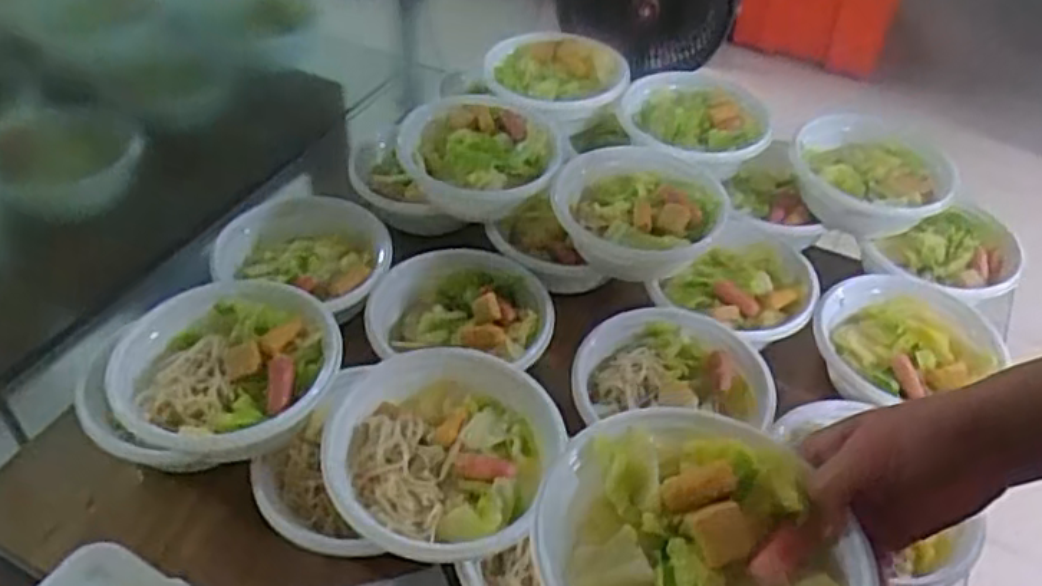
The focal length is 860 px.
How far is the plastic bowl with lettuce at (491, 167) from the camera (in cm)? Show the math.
Opposite edges: (396, 158), (566, 158)
Real size ≈ 16.2 cm
Size in the image = 566 − 396 = 170 px
Depth = focal length × real size / size in the image = 860 × 16.2 / 170 = 82.0 cm
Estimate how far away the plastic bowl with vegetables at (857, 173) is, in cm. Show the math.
Opposite edges: (795, 176), (958, 176)
Real size ≈ 16.5 cm
Size in the image = 958 − 795 = 163 px
Depth = focal length × real size / size in the image = 860 × 16.5 / 163 = 87.1 cm
